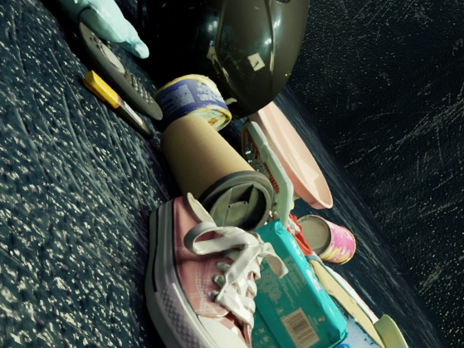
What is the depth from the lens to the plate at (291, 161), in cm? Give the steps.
Edge pixels: (262, 107), (325, 208)
True size across the line of sight ≈ 19.6 cm
Size in pixels = √((325 - 262)² + (208 - 107)²) = 119 px
Focal length ≈ 760 px
Depth = focal length × true size / size in pixels = 760 × 19.6 / 119 = 125.2 cm
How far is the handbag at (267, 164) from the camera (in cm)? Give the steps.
Edge pixels: (244, 123), (290, 213)
True size across the line of sight ≈ 17.8 cm
Size in pixels = √((290 - 244)² + (213 - 123)²) = 101 px
Depth = focal length × true size / size in pixels = 760 × 17.8 / 101 = 133.9 cm
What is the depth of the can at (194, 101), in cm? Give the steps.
Edge pixels: (157, 102), (226, 102)
True size across the line of sight ≈ 8.6 cm
Size in pixels = 226 - 157 = 69 px
Depth = focal length × true size / size in pixels = 760 × 8.6 / 69 = 94.7 cm
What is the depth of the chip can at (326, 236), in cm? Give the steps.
Edge pixels: (296, 220), (356, 247)
True size across the line of sight ≈ 11.0 cm
Size in pixels = √((356 - 296)² + (247 - 220)²) = 66 px
Depth = focal length × true size / size in pixels = 760 × 11.0 / 66 = 126.7 cm
